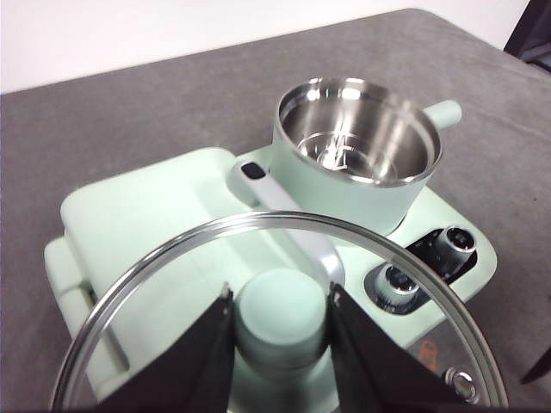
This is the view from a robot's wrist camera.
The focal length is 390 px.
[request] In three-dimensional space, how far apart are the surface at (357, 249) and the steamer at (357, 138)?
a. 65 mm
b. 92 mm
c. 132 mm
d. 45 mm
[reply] c
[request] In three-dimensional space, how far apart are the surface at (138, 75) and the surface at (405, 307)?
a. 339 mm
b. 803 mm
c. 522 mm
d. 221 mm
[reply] c
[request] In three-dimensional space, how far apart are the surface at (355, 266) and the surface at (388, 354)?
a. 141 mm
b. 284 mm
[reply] b
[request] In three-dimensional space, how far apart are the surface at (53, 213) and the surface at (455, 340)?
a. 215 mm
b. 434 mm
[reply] b
